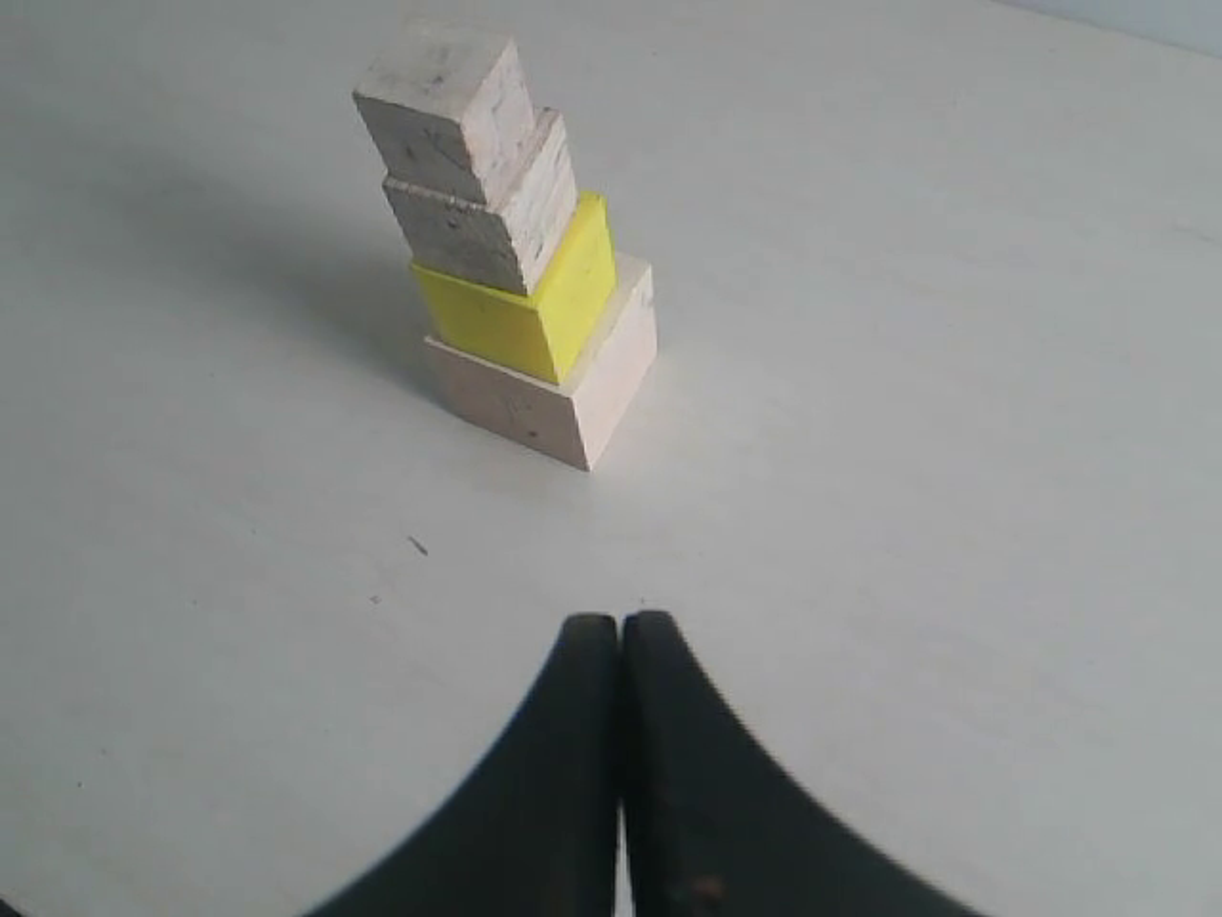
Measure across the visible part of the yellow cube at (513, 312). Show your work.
Physical size ≈ 8.4 cm
Edge pixels: (445, 341), (617, 269)
Size in the image = sqrt((617 - 445)^2 + (341 - 269)^2) = 186 px
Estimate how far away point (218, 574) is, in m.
0.473
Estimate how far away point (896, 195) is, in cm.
53.9
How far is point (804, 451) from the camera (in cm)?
47.1
